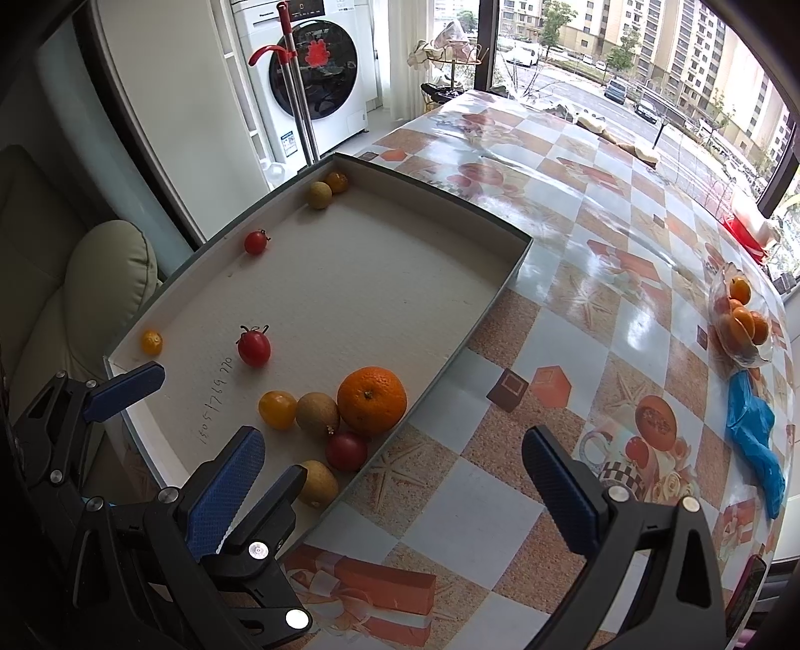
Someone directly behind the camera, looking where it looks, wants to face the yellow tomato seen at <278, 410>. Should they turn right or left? Left
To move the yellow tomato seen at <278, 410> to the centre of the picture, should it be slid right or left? Right
